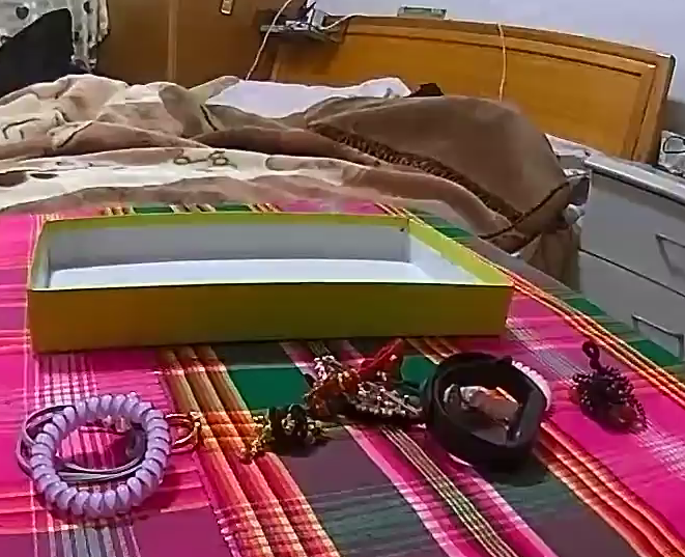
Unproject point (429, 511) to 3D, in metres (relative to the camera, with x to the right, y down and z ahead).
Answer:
(0.034, 0.083, 0.220)

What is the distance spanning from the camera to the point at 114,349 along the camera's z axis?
0.309 meters

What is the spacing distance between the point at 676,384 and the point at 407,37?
5.530 feet

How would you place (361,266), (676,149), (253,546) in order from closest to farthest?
(253,546) < (361,266) < (676,149)

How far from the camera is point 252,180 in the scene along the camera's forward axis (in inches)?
40.22

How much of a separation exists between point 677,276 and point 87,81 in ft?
4.670

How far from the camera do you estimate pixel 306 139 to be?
4.149ft

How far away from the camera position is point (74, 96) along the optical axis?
1.466 meters

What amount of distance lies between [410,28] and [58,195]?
136.1 cm

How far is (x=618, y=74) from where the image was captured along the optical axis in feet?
4.441

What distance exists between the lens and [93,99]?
1.470 meters

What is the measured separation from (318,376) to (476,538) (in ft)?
0.409

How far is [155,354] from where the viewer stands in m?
0.309

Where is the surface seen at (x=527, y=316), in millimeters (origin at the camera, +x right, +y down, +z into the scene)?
(132, 23, 439)

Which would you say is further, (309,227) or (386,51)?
(386,51)

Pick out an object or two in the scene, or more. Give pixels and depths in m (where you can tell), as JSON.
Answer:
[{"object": "dark purple bead bracelet", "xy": [606, 394]}, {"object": "lilac coil bracelet", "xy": [96, 456]}, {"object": "black band", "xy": [490, 410]}, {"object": "yellow open box", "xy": [267, 306], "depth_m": 0.333}]

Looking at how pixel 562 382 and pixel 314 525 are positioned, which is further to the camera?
pixel 562 382

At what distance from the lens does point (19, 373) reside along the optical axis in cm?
27.2
